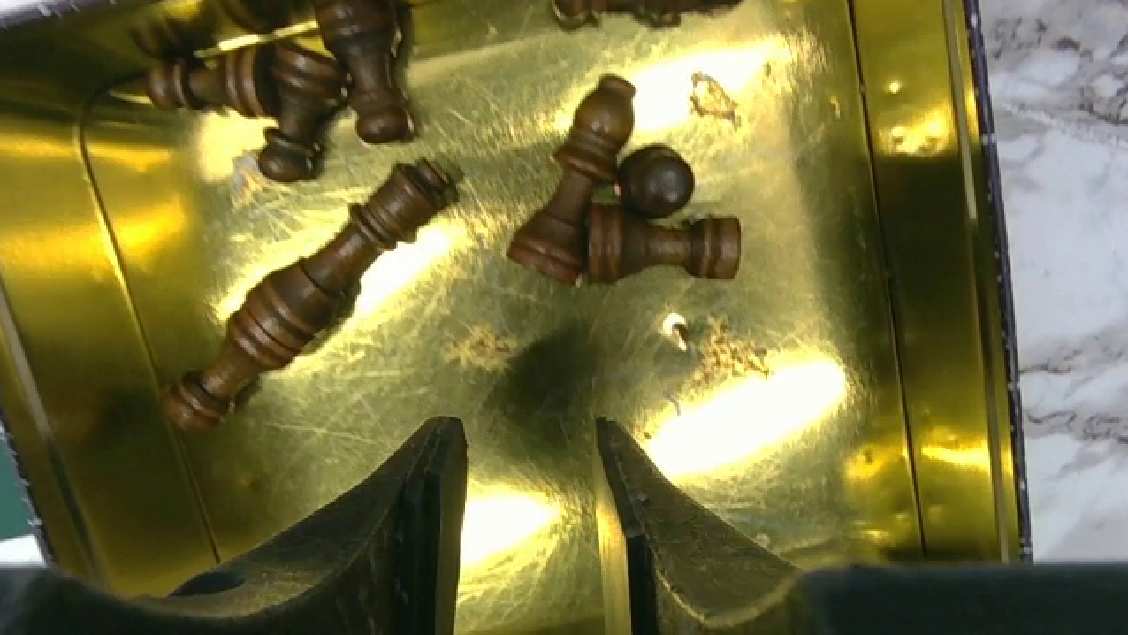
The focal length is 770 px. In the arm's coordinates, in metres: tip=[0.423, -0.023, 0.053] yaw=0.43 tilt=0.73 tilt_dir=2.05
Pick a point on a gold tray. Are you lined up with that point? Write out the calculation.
Gold tray: pixel (807, 379)
Going straight down, the gripper lands at: (538, 400)
Gap right in the picture ≈ 0.063 m
Gap up in the picture ≈ 0.005 m
Picture right, in the arm's axes = (cos(yaw), sin(yaw)) = (cos(0.43), sin(0.43)) = (0.909, 0.417)
Picture up, in the arm's axes = (-sin(yaw), cos(yaw)) = (-0.417, 0.909)
Move = gap right × picture right + gap up × picture up = 0.063 × (0.909, 0.417) + 0.005 × (-0.417, 0.909) = (0.055, 0.031) m
Target = tip + move = (0.423, -0.023) + (0.055, 0.031) = (0.478, 0.008) m
Distance to move = √(0.055² + 0.031²) = 0.063 m
Lined up (within 0.02 m)? 0.063 ≥ 0.02, so no
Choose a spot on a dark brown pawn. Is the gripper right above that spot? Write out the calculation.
Dark brown pawn: pixel (292, 306)
Going straight down, the gripper lands at: (538, 400)
Gap right in the picture ≈ -0.050 m
Gap up in the picture ≈ 0.024 m
Picture right, in the arm's axes = (cos(yaw), sin(yaw)) = (cos(0.43), sin(0.43)) = (0.909, 0.417)
Picture up, in the arm's axes = (-sin(yaw), cos(yaw)) = (-0.417, 0.909)
Move = gap right × picture right + gap up × picture up = -0.050 × (0.909, 0.417) + 0.024 × (-0.417, 0.909) = (-0.055, 0.001) m
Target = tip + move = (0.423, -0.023) + (-0.055, 0.001) = (0.368, -0.022) m
Distance to move = √((-0.055)² + 0.001²) = 0.055 m
Lined up (within 0.02 m)? 0.055 ≥ 0.02, so no
